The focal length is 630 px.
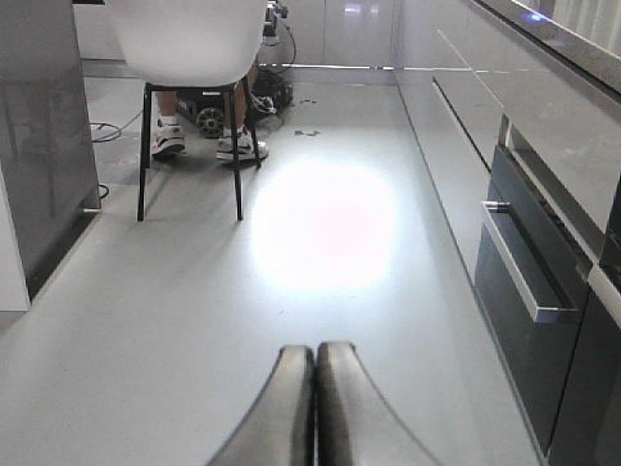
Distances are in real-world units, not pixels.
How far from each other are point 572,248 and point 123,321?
1.153 meters

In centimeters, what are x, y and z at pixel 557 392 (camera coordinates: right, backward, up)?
(42.9, -111.3, -27.6)

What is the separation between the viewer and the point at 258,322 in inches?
66.75

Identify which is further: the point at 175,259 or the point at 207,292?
the point at 175,259

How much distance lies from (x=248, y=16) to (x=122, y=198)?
831 mm

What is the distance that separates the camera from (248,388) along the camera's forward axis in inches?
58.02

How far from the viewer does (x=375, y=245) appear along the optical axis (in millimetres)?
2082

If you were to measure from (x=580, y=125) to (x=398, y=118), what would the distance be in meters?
2.354

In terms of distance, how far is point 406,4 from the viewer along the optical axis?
3247mm

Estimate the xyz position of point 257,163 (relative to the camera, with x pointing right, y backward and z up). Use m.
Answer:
(-0.227, -2.687, 0.295)

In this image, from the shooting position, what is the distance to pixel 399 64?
141.89 inches

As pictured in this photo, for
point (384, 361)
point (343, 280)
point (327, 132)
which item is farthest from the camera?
point (327, 132)

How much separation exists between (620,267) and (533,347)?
0.431 metres

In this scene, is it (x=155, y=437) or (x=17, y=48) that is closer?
(x=155, y=437)

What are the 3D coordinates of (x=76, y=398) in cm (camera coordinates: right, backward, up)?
(-52.3, -143.5, -37.0)

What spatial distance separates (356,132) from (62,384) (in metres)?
1.972

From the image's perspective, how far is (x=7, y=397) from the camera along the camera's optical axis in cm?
143.6

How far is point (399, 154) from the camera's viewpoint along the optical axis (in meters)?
2.835

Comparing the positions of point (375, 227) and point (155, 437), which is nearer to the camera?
point (155, 437)

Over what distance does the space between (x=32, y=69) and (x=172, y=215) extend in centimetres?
70.2

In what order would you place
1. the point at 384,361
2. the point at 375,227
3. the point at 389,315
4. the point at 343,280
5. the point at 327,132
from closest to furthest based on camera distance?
the point at 384,361 < the point at 389,315 < the point at 343,280 < the point at 375,227 < the point at 327,132

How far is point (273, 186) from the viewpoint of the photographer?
2481mm

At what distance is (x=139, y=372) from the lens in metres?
1.511
